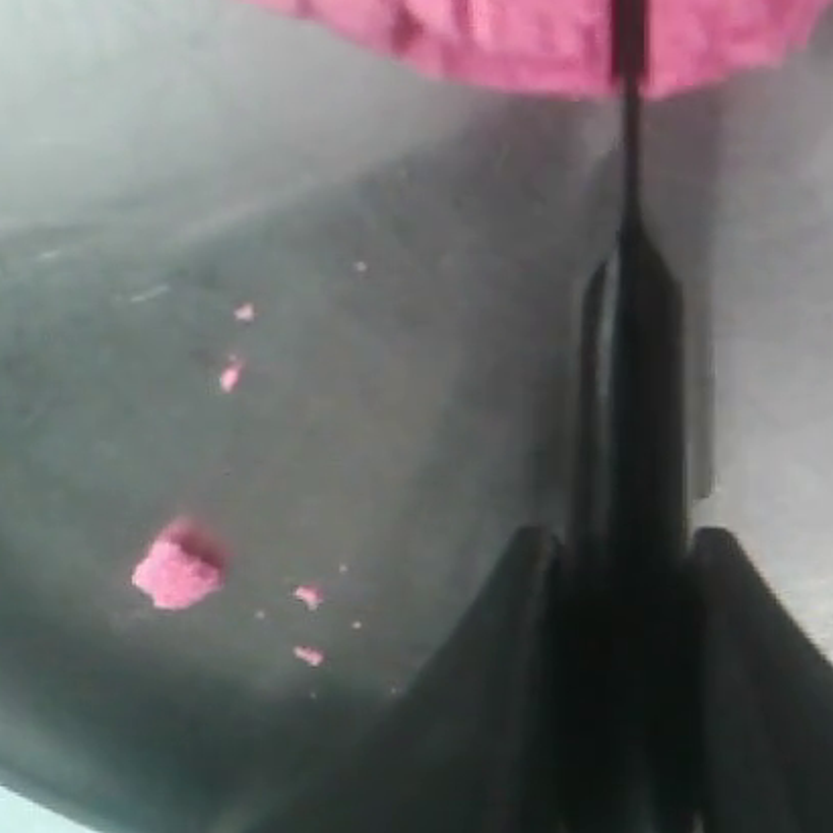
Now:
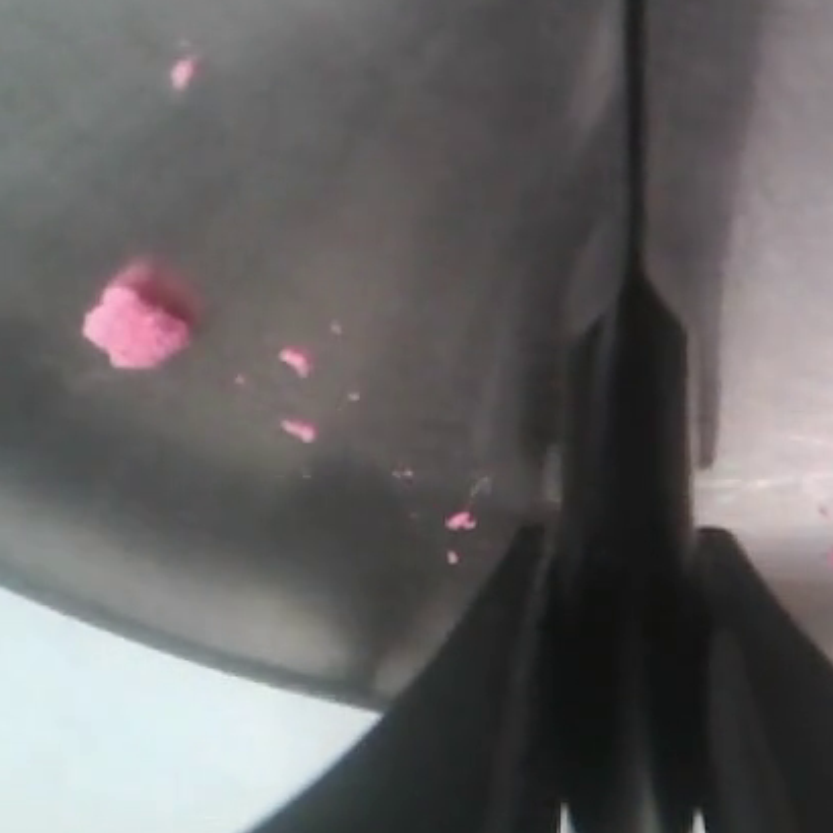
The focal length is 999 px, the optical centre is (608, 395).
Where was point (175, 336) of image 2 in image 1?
[210, 581]
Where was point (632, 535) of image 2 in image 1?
moved
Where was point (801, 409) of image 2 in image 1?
hidden
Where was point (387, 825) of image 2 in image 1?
on the gripper
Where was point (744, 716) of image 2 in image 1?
on the gripper
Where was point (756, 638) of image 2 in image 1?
on the gripper
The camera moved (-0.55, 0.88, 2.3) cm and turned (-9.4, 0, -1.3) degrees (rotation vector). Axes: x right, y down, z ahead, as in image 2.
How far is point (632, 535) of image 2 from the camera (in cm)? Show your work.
Same point in image 1: it moved, so can't triangulate
Depth by eye ~ 10.6 cm
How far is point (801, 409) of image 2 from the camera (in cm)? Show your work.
Same point in image 1: hidden, so can't triangulate
Depth by eye ~ 11.5 cm
